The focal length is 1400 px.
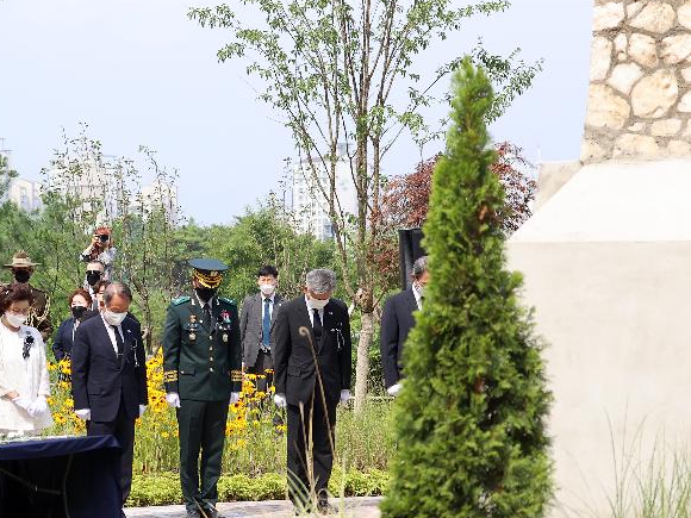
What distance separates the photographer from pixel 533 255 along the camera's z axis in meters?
7.98

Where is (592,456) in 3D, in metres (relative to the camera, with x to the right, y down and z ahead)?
(1.36, 1.09, 7.81)

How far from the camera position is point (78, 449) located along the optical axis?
9139mm

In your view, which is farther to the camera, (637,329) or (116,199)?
(116,199)

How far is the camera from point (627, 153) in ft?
28.3

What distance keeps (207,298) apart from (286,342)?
2.55ft

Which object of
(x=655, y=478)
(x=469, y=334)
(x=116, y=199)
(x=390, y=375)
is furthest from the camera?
(x=116, y=199)

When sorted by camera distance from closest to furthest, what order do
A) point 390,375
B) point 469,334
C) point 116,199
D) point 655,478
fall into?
1. point 469,334
2. point 655,478
3. point 390,375
4. point 116,199

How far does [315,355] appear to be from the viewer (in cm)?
1059

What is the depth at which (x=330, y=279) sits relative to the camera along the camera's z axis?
459 inches

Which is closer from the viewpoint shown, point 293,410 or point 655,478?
point 655,478

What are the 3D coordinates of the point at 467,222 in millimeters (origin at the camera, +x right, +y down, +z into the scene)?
(495, -150, 5713)

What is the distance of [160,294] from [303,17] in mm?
13790

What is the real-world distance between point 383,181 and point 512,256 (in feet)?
38.1

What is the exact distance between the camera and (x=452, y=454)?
224 inches

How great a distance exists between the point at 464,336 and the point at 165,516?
7.05 m

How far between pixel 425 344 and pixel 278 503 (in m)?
7.32

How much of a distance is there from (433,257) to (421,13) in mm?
11583

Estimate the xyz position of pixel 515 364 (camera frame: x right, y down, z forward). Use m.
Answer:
(0.69, 0.43, 5.74)

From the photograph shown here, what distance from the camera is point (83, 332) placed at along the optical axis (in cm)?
1127

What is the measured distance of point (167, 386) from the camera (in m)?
11.8

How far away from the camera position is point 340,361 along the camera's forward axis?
1188 cm
